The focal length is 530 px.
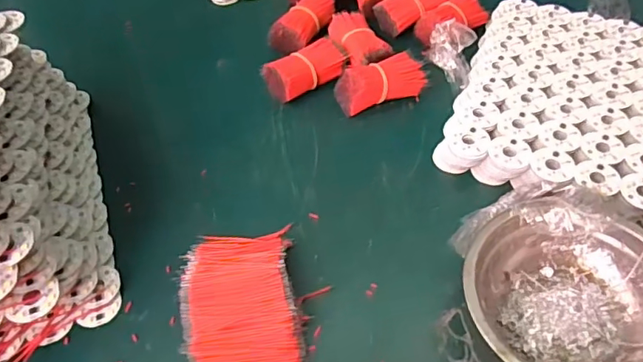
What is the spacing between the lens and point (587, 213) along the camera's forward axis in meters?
0.339

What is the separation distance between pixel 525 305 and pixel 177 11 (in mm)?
452

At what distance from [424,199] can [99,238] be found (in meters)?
0.243

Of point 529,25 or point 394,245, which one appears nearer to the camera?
point 394,245

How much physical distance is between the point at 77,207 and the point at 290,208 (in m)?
0.157

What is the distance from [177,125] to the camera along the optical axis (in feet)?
1.533

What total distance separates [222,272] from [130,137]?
0.559 feet

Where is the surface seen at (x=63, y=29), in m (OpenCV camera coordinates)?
(-0.269, -0.159, 0.555)

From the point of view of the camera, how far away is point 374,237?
386 millimetres

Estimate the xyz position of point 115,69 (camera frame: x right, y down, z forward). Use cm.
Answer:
(-20.0, -10.9, 51.5)

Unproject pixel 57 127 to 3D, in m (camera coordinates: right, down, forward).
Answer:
(-0.211, -0.043, 0.427)

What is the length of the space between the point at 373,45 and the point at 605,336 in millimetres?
293

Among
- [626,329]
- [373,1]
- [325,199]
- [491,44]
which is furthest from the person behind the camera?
[373,1]

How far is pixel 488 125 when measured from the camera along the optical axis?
410 millimetres

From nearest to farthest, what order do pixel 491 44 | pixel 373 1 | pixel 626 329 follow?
1. pixel 626 329
2. pixel 491 44
3. pixel 373 1

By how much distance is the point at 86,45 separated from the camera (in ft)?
1.773

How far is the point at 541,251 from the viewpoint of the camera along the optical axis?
36.2cm

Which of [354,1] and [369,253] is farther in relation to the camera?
[354,1]

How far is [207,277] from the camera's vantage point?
0.356 m

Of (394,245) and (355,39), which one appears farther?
(355,39)

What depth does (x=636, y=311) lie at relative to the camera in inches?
12.87

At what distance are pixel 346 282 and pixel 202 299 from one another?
97 mm

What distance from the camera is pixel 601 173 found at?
0.375m
